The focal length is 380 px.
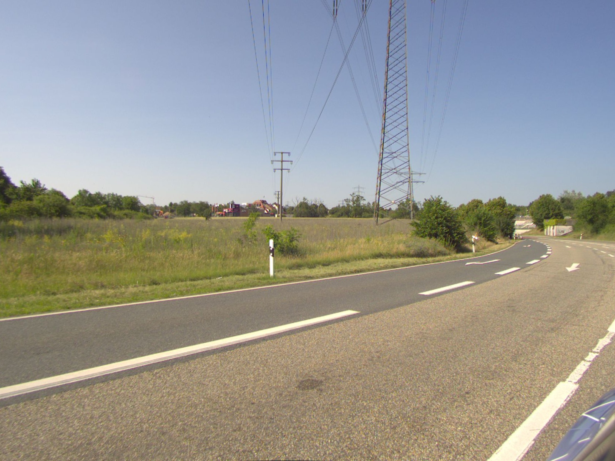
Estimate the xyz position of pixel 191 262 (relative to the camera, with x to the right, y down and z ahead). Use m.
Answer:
(-4.21, 1.12, 13.70)

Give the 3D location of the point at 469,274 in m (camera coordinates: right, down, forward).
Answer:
(5.32, 1.39, 12.88)

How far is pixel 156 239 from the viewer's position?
22.9 meters

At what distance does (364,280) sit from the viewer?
11004 millimetres

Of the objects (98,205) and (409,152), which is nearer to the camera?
(409,152)

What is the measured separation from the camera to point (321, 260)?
50.0ft

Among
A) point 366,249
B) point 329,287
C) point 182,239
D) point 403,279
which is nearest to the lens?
point 329,287

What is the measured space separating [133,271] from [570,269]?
15.5 metres

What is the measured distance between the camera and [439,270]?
46.5 ft

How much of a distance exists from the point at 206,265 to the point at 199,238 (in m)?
10.2

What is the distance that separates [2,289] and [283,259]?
8683mm

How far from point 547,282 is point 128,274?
1212 cm

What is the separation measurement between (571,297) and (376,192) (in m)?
56.9

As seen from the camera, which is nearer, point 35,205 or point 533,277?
point 533,277

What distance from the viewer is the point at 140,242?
1943 centimetres

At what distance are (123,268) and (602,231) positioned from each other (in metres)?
92.2

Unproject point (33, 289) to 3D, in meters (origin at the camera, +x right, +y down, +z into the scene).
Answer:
(-6.29, 1.30, 8.47)

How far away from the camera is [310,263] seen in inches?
575

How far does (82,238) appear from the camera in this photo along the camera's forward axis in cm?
1977

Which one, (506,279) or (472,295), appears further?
(506,279)

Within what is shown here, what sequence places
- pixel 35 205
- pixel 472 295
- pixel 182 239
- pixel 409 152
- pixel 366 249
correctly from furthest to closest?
1. pixel 409 152
2. pixel 35 205
3. pixel 182 239
4. pixel 366 249
5. pixel 472 295

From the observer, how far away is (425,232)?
2998cm

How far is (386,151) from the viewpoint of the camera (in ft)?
212
